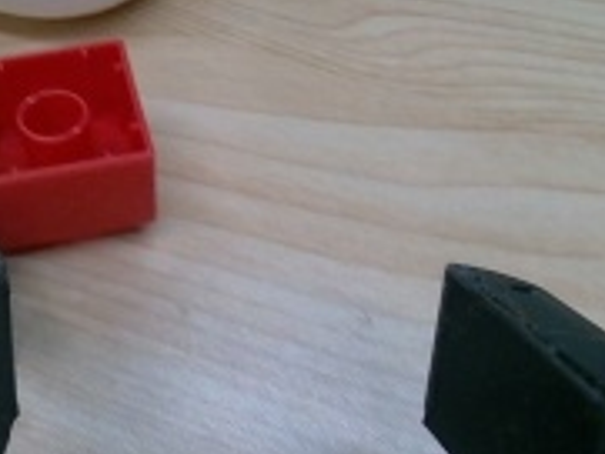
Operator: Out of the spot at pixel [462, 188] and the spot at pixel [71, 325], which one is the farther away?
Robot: the spot at pixel [462, 188]
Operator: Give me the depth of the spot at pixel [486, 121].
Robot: 6.7 in
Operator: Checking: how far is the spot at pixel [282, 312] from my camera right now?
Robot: 5.3 in
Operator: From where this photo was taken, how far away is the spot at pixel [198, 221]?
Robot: 5.7 in
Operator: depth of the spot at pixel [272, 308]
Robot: 5.3 in
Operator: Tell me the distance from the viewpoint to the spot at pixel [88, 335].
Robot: 4.9 in
